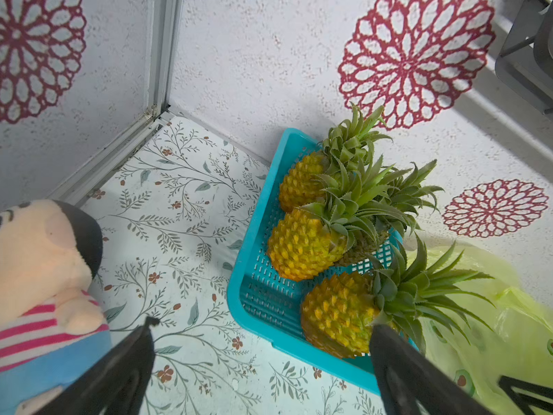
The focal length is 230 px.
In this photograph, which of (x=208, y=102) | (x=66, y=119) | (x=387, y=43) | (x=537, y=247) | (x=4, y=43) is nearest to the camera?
(x=4, y=43)

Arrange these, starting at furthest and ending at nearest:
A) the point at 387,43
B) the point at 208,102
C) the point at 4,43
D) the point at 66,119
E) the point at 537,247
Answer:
the point at 537,247 → the point at 208,102 → the point at 387,43 → the point at 66,119 → the point at 4,43

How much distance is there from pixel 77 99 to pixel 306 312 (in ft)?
1.39

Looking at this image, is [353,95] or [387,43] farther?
[353,95]

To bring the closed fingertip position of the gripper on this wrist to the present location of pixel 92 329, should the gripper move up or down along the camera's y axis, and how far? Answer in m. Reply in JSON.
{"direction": "down", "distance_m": 0.046}

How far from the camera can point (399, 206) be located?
32.9 cm

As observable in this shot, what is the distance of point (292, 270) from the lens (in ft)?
1.13

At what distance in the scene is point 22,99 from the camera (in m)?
0.24

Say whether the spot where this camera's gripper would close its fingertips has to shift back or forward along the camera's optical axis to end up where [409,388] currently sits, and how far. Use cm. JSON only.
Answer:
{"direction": "back", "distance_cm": 2.2}

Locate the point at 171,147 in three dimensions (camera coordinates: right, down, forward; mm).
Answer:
(-196, -104, 426)

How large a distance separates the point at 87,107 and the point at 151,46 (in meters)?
0.15

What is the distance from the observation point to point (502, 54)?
26.6cm

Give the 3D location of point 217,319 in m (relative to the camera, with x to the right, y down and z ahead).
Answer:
(-0.079, 0.141, 0.310)

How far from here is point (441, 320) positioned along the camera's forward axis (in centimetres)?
24.2

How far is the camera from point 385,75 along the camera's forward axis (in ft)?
1.24

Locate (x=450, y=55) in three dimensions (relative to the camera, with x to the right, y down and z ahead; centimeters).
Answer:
(25.3, -20.7, 34.4)

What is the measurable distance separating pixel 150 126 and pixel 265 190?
0.951ft

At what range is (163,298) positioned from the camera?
29.5 centimetres

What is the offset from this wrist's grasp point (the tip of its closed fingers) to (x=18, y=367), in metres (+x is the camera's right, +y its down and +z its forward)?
(-0.185, 0.060, 0.067)

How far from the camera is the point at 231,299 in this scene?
0.23 m

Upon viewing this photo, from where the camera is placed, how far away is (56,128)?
0.30 meters

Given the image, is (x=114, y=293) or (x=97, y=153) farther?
(x=97, y=153)

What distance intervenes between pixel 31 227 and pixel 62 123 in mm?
196

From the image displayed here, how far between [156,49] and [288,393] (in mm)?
550

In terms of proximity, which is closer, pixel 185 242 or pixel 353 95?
pixel 185 242

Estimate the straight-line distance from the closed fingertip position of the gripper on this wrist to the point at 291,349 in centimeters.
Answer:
16.0

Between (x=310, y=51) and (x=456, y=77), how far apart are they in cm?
22.7
